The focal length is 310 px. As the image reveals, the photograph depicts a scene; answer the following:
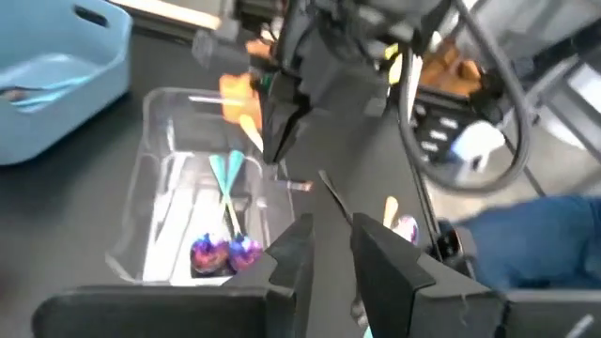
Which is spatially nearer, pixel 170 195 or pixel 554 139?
pixel 170 195

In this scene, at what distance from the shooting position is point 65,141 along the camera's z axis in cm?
43.1

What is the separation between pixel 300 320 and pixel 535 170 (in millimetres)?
2921

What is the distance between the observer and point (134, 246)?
358 millimetres

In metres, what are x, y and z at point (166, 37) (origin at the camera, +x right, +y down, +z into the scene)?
(-0.304, -0.300, 0.671)

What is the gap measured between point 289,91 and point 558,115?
8.895 feet

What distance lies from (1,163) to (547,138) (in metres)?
3.572

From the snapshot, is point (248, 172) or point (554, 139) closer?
point (248, 172)

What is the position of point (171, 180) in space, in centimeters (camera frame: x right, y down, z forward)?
(-18.7, 1.2, 43.0)

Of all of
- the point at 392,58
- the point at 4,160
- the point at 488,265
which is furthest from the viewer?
the point at 488,265

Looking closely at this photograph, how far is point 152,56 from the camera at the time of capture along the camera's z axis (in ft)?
2.005

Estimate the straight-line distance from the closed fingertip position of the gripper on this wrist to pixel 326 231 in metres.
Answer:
0.341

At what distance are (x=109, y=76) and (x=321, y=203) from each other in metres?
0.374

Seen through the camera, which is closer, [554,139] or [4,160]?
[4,160]

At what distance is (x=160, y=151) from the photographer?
1.470 ft

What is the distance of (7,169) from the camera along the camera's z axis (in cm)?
38.2

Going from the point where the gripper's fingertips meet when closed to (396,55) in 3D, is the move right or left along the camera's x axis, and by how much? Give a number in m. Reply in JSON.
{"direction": "right", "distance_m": 0.059}

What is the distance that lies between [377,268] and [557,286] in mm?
793

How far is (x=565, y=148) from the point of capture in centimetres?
272.1

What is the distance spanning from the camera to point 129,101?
51.3 centimetres

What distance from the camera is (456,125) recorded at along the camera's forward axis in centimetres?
79.6

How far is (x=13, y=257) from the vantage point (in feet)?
1.046

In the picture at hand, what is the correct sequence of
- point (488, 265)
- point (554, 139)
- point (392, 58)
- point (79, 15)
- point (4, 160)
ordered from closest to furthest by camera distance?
point (392, 58) < point (4, 160) < point (79, 15) < point (488, 265) < point (554, 139)

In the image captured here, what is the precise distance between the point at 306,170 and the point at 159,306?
48.0 cm

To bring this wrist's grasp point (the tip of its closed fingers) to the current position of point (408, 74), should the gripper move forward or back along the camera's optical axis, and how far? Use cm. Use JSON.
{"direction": "forward", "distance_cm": 10.9}

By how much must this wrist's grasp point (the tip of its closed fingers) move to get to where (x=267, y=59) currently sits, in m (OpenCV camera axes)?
(-0.039, -0.109, 0.135)

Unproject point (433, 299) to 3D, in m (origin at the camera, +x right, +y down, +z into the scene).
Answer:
(0.022, 0.022, 0.052)
